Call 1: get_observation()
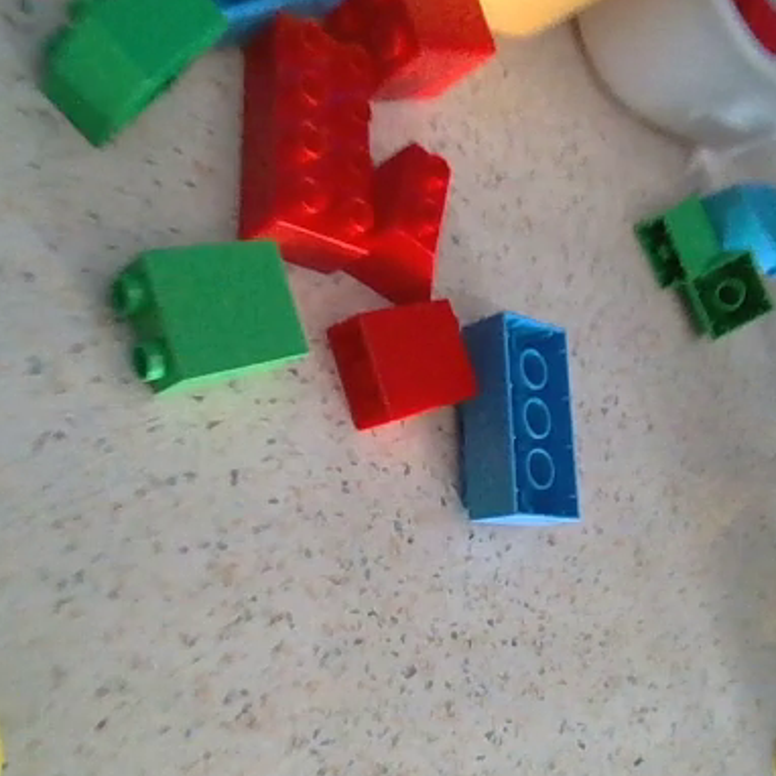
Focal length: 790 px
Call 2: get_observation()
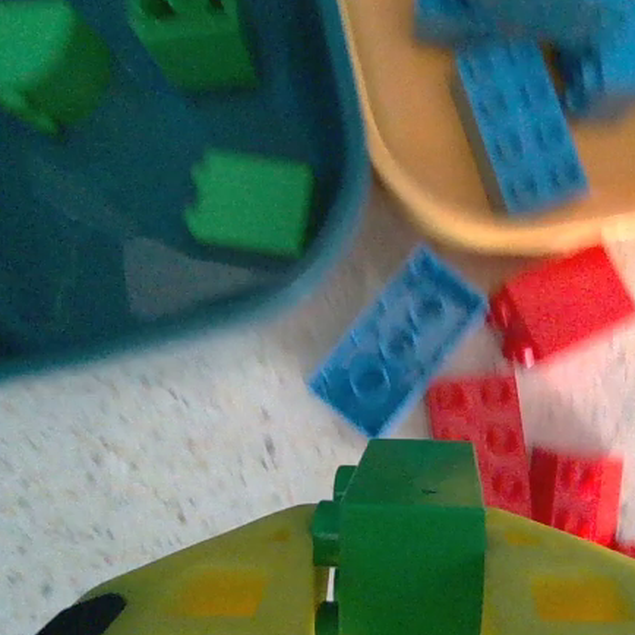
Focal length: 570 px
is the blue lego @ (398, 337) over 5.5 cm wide no
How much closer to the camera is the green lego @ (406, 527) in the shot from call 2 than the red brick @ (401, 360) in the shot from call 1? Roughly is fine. 15 cm
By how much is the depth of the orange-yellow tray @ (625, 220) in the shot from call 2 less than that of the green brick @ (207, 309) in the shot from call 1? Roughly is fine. 3 cm
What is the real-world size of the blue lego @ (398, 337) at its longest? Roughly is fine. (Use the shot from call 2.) 6 cm
